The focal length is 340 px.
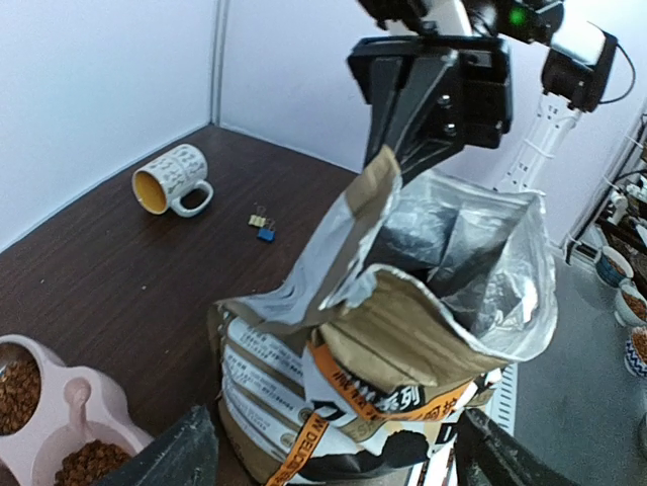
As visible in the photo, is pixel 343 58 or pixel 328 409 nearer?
pixel 328 409

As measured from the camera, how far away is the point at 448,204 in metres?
0.22

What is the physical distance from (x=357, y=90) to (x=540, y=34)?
56.5 cm

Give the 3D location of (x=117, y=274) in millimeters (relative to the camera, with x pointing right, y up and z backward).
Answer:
(-317, -32, -435)

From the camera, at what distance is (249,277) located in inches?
19.14

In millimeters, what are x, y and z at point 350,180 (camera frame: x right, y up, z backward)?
(40, 161, -748)

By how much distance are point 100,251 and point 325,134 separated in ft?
1.90

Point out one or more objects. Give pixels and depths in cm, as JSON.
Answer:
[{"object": "speckled mug", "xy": [172, 180], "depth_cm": 51.2}, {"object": "bag", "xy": [334, 404], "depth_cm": 16.2}]

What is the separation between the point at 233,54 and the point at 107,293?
689 mm

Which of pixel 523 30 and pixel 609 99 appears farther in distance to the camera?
pixel 609 99

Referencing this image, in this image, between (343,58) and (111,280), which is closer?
(111,280)

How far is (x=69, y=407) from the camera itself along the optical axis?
243mm

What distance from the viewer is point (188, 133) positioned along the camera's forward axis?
0.80 metres

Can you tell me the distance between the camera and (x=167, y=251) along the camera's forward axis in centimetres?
49.0

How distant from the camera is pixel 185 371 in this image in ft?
1.18

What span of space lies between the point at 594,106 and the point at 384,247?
40.7 centimetres

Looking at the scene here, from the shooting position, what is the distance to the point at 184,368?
14.23 inches

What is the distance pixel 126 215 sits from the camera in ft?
1.74
